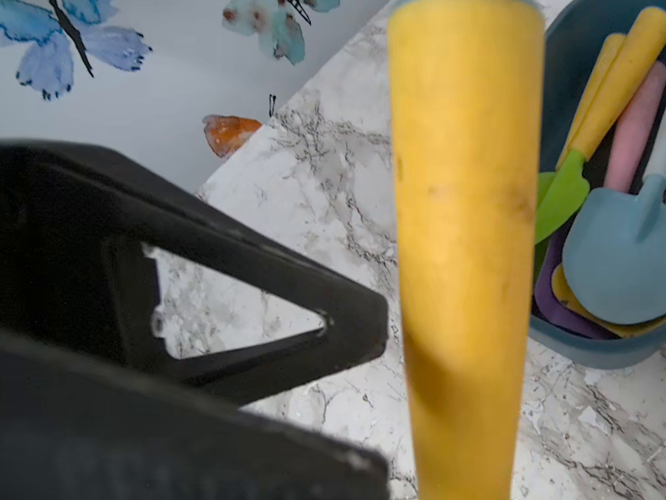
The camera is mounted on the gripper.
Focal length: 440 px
In this photo, of pixel (376, 306) and pixel (305, 199), the one closer to the camera is pixel (376, 306).
Of pixel (635, 81) and pixel (378, 67), the more remote from the camera is pixel (378, 67).
Measured from the camera, pixel (96, 67) is 517 mm away.
